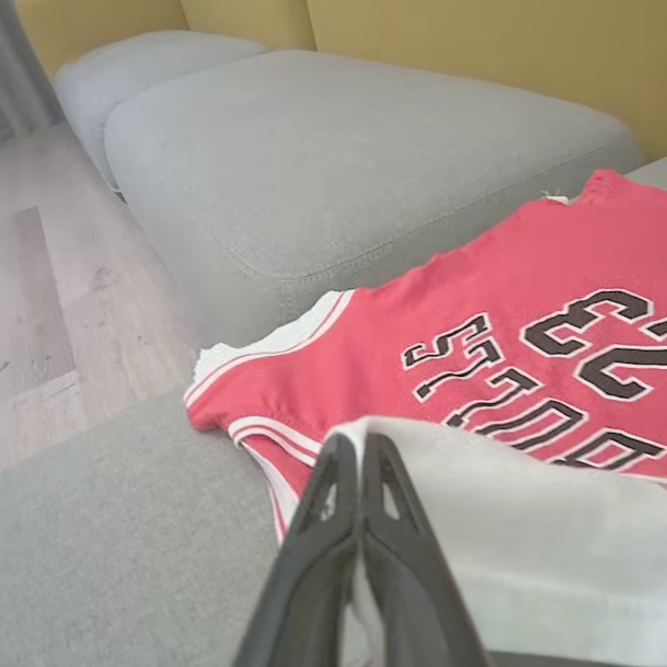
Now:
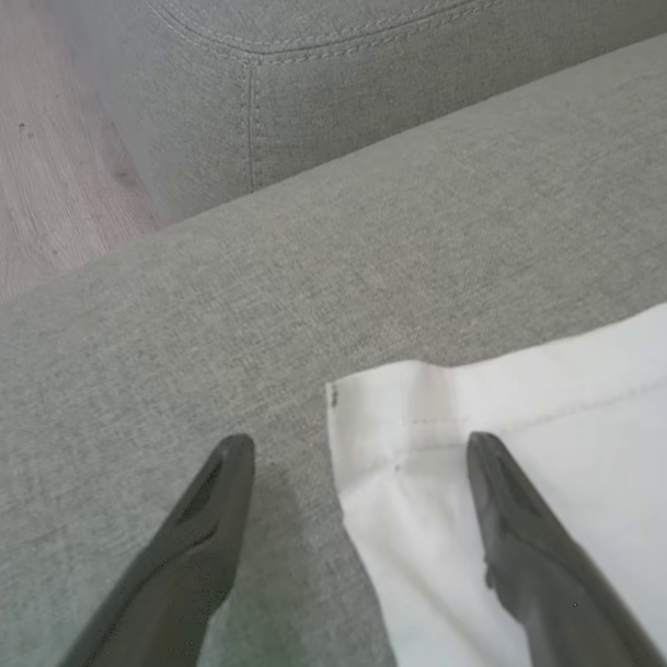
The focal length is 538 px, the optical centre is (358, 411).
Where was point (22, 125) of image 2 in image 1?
[139, 337]
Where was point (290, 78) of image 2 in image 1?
[304, 288]
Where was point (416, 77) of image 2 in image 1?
[366, 279]
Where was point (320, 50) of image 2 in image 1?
[317, 274]
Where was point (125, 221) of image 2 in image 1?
hidden
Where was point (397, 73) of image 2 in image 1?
[356, 279]
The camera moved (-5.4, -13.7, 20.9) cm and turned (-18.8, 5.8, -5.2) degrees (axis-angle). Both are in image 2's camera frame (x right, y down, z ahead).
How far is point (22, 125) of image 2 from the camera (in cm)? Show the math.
Match in image 1: (139, 337)
Lens distortion: too large to triangulate
Depth ≈ 75.7 cm
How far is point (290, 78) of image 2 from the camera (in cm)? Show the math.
Match in image 1: (304, 288)
Lens distortion: small
Without the rotation = (304, 288) rotated by (18.8, -5.8, 5.2) degrees = (258, 67)
Shift in x = 258 - 290 = -32 px
Pixels from centre = 258 - 358 = -100 px
Depth = (focal length × move right - pixels from centre × move ahead) / shift = (538 × (-5.4) - (-100) × 20.9) / (-32) = (-2905.2 - (-2090)) / (-32) = -815.2 / (-32) = 25.5 cm
